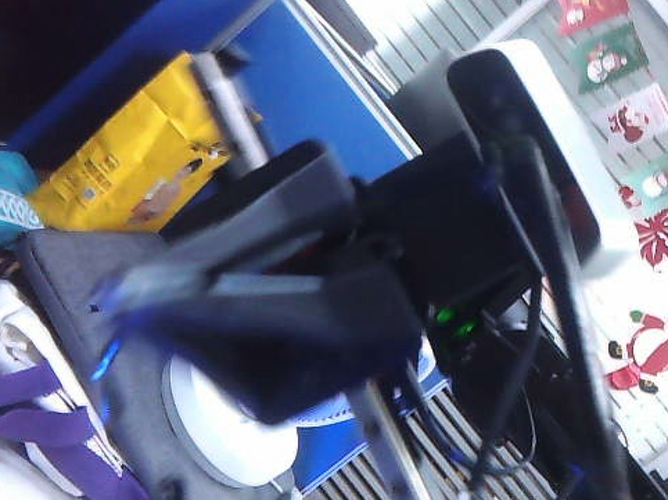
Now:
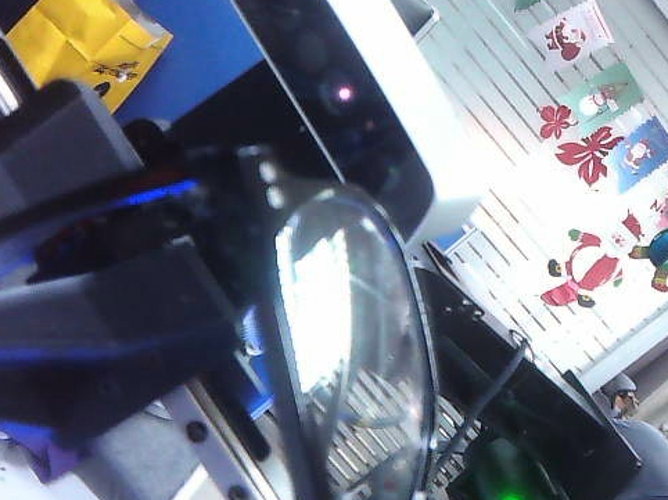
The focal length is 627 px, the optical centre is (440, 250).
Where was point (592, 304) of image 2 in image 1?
[655, 390]
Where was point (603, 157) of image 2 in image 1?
[667, 238]
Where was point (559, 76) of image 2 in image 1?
[621, 158]
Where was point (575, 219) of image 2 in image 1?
[638, 300]
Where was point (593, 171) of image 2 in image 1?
[657, 252]
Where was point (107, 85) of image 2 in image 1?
[199, 161]
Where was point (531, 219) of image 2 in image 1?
[591, 298]
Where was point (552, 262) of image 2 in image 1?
[612, 343]
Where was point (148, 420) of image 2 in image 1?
[212, 486]
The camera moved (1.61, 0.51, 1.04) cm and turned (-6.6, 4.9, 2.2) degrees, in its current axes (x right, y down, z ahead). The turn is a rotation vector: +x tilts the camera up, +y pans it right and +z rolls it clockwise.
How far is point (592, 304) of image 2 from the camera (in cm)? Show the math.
Same point in image 1: (655, 390)
Lens distortion: small
With the camera's turn undone = (655, 390) rotated by (6.6, -4.9, -2.2) degrees = (597, 306)
Parallax in x = 597 − 592 = 5 px, too small to triangulate
Depth ≈ 211.2 cm
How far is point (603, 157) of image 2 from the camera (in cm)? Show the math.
Same point in image 1: (667, 238)
Lens distortion: small
With the camera's turn undone = (667, 238) rotated by (6.6, -4.9, -2.2) degrees = (608, 159)
Parallax in x = 608 − 603 = 5 px, too small to triangulate
Depth ≈ 207.5 cm
